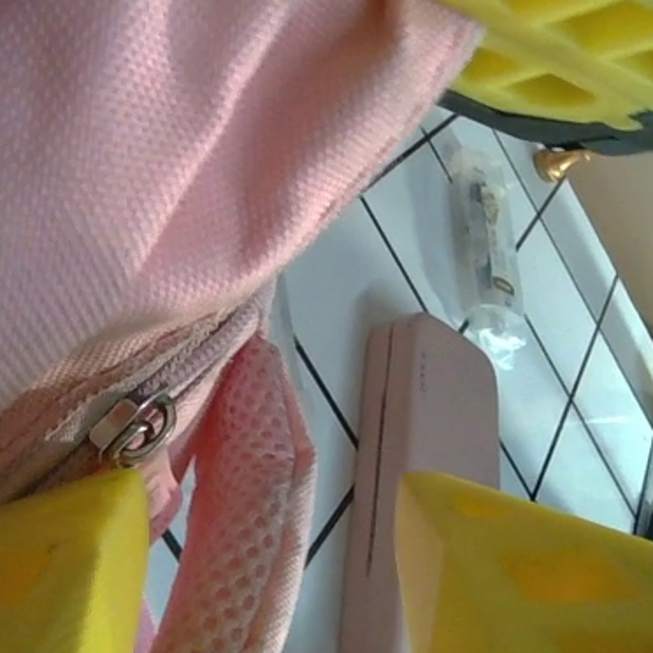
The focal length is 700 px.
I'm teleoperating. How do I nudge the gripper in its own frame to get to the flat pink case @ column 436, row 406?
Right 76 mm, down 125 mm, forward 176 mm

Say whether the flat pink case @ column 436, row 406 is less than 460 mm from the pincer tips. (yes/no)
Yes

